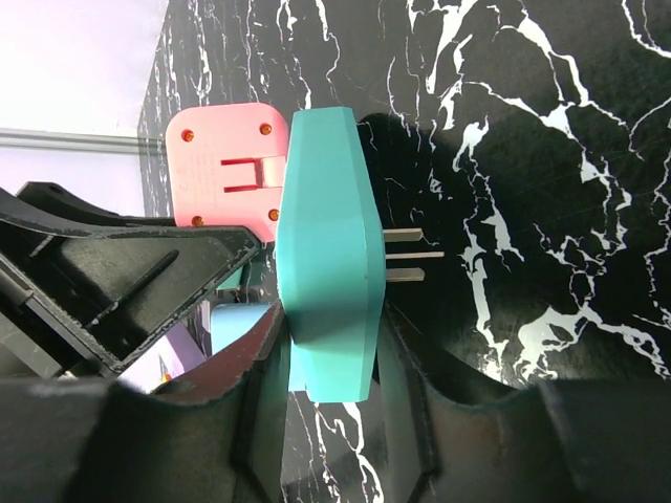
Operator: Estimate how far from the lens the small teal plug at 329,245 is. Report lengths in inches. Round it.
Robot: Around 5 inches.
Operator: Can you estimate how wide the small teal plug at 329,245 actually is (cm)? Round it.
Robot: Around 3 centimetres.
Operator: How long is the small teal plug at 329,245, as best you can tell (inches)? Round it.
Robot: Around 5 inches.
